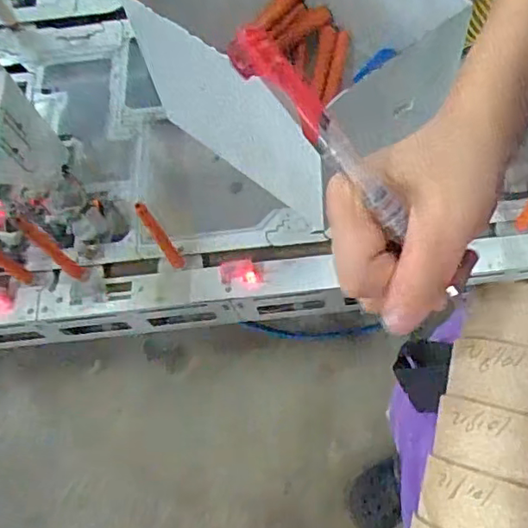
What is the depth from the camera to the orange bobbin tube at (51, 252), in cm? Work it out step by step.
Edges: (17, 217), (84, 279)
Actual size parallel to the image plane ≈ 15.8 cm
Apparent size = √((84 - 17)² + (279 - 217)²) = 91 px
Focal length ≈ 580 px
Distance from the camera = focal length · actual size / apparent size = 580 · 15.8 / 91 = 100.7 cm
